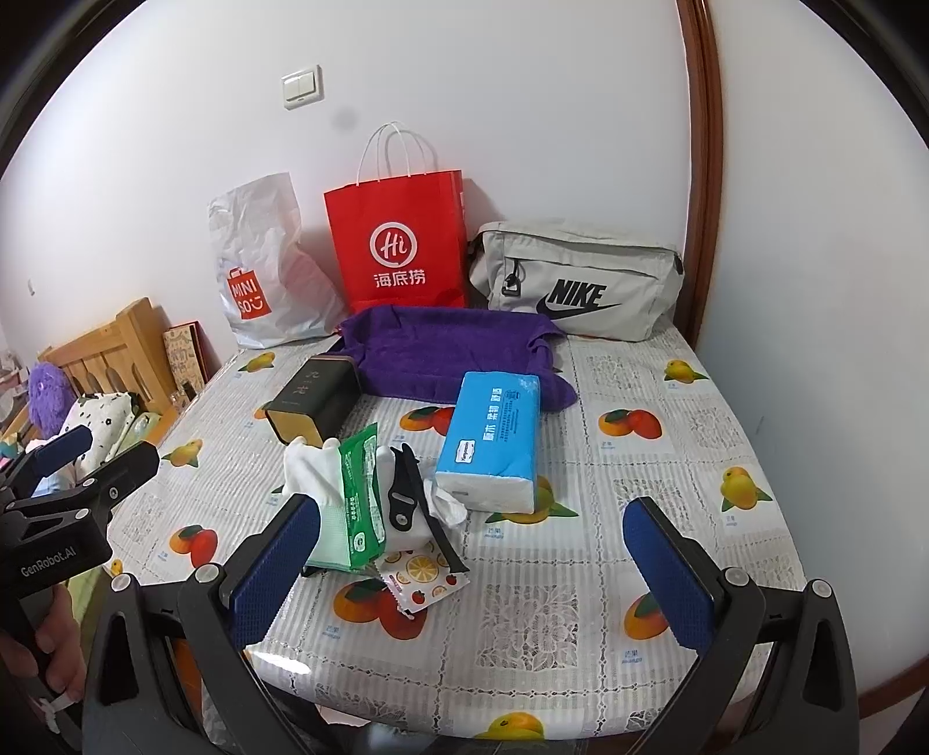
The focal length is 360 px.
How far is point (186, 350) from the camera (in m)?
0.797
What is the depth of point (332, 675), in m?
0.204
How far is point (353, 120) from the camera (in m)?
0.525
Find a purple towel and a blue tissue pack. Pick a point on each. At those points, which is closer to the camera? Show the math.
Purple towel: at (407, 352), depth ≈ 57.2 cm
Blue tissue pack: at (485, 465), depth ≈ 31.1 cm
Comparison: 31.1 < 57.2
Closer: blue tissue pack
